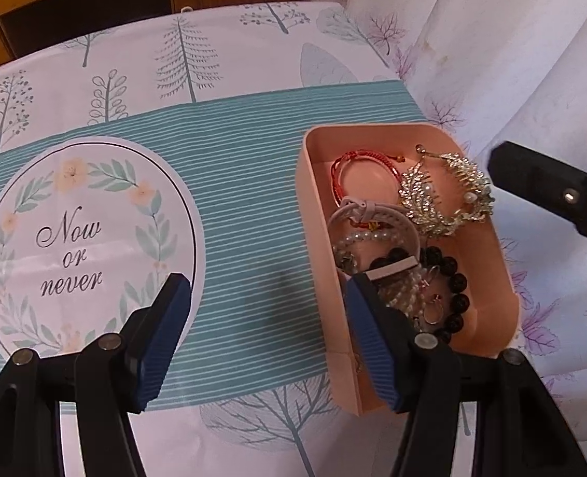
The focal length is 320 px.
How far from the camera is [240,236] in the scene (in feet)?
0.706

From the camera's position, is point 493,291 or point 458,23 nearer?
point 493,291

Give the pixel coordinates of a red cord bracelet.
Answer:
(364, 172)

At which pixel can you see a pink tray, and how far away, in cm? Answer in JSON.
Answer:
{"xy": [493, 281], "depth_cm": 20.0}

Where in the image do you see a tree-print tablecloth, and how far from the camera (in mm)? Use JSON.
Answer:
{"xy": [185, 73], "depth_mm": 255}

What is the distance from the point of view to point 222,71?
0.863 ft

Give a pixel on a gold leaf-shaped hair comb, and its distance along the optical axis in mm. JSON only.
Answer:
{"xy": [447, 198], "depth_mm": 218}

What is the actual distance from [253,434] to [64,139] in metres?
0.274

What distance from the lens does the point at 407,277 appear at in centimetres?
20.1

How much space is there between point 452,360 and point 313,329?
137 millimetres

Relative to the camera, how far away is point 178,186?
21.9 centimetres

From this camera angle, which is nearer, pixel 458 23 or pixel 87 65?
pixel 87 65

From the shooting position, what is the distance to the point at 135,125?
23.1 cm

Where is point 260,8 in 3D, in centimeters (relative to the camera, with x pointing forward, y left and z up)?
(31.0, 3.6, 27.6)

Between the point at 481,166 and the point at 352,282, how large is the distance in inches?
13.21

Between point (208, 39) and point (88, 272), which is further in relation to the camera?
point (208, 39)

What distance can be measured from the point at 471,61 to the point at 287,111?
0.293 meters

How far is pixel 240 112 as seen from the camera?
25.0cm

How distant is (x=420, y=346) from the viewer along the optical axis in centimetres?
7.9

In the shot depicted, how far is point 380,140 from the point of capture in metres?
0.228

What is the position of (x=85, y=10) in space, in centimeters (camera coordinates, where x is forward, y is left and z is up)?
(51.2, 52.0, 55.2)

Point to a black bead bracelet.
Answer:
(454, 281)
